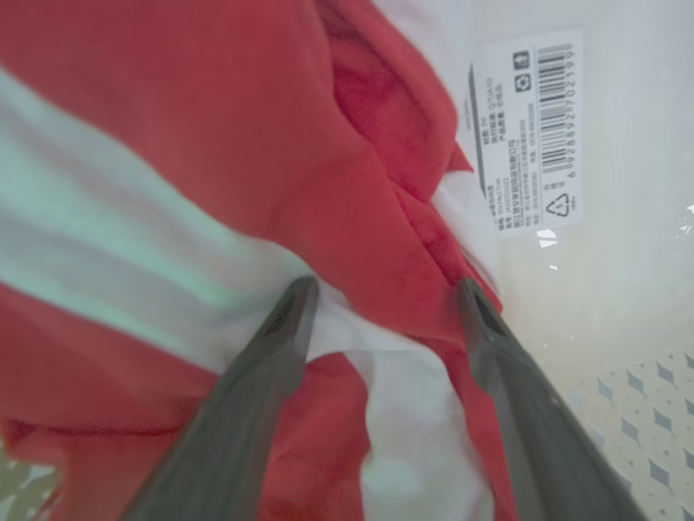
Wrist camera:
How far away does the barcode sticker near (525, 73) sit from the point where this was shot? about 121 mm
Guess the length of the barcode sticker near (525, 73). about 68 mm
